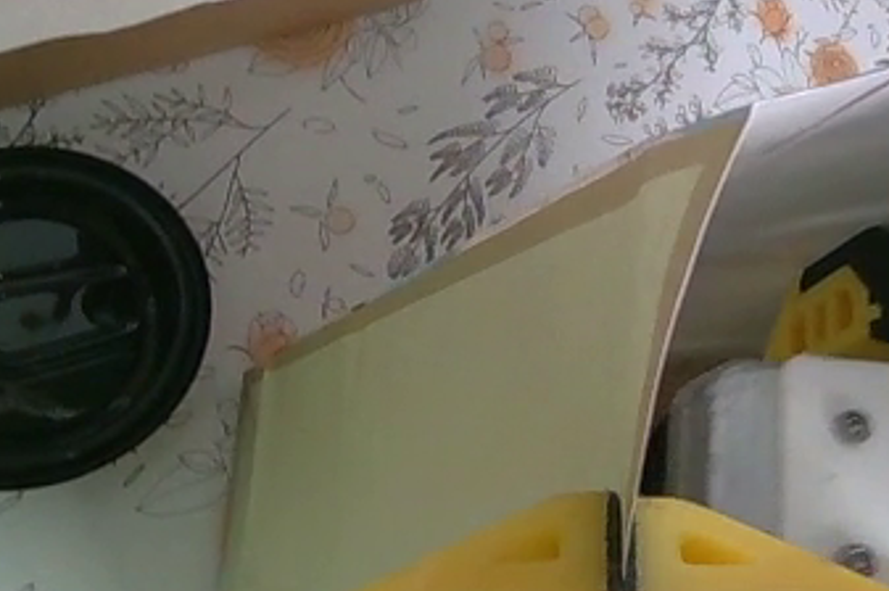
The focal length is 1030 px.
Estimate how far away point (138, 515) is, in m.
0.29
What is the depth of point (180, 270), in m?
0.29
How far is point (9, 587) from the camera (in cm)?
27.6
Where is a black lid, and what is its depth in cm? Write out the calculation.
Position in the image: (14, 310)
Opposite edges: (14, 149), (14, 486)
Apparent size = 486 − 149 = 337 px
Physical size ≈ 8.9 cm
Depth = focal length × physical size ÷ apparent size = 1030 × 8.9 ÷ 337 = 27.2 cm
